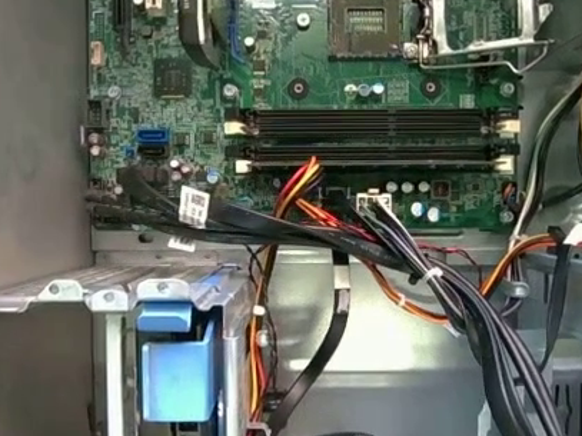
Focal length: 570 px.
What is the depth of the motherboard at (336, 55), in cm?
32.1
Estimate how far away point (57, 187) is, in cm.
28.7
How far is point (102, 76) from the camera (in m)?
0.322
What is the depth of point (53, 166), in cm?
28.1
